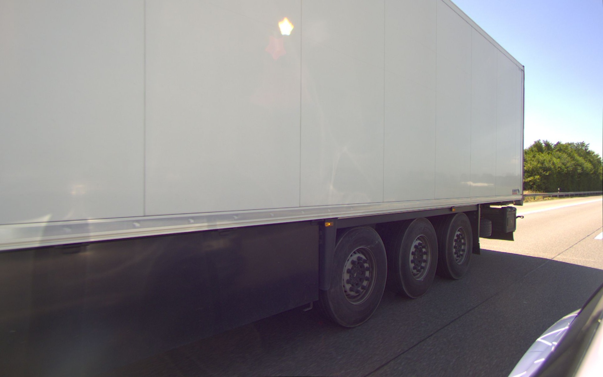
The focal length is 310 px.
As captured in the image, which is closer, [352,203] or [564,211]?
[352,203]

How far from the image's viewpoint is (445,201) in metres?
4.32

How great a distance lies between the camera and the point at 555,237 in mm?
8935

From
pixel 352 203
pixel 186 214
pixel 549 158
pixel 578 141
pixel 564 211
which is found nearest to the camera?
pixel 186 214

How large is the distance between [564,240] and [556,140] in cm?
6084

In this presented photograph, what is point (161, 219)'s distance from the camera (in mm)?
1811

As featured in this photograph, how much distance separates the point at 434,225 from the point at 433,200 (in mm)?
1524

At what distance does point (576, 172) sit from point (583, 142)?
1901 cm

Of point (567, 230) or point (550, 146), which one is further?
point (550, 146)

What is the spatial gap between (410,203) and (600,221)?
14.7m

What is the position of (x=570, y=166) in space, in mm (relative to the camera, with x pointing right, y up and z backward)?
(44271, 2808, -50591)

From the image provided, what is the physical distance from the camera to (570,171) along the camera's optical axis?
51.2 metres

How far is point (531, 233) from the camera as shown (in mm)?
9610

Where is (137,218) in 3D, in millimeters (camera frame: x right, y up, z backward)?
(-890, -179, -1738)

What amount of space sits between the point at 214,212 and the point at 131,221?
0.47 meters

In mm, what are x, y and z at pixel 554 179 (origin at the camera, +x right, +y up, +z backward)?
(37647, 732, -45596)

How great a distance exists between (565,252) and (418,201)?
18.5ft

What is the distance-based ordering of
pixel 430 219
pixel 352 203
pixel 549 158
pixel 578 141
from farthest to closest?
pixel 578 141 → pixel 549 158 → pixel 430 219 → pixel 352 203

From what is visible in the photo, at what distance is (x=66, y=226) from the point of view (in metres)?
1.50

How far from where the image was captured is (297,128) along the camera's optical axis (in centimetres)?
259

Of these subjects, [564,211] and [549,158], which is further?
[549,158]

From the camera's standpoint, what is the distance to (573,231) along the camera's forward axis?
33.1 feet

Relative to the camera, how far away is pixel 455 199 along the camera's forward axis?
4.56 metres
